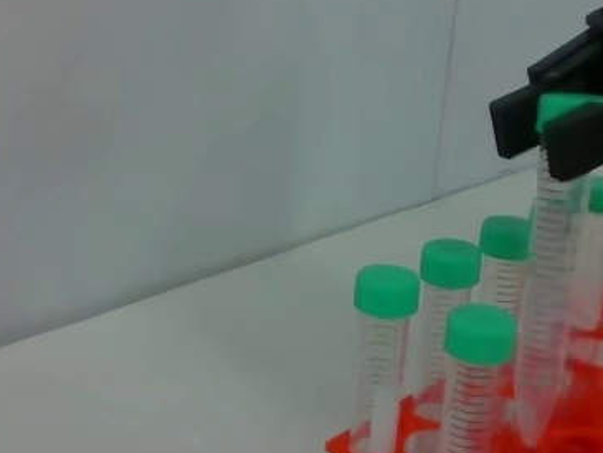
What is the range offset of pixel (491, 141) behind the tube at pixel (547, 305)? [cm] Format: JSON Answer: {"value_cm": 41.0}
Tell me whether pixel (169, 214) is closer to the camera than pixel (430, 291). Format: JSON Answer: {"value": false}
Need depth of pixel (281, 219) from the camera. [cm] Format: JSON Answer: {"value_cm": 62.4}
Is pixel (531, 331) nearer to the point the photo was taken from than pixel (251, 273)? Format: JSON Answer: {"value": true}
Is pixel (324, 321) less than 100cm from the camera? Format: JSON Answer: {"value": true}
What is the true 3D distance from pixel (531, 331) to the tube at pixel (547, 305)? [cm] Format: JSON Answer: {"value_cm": 1.2}
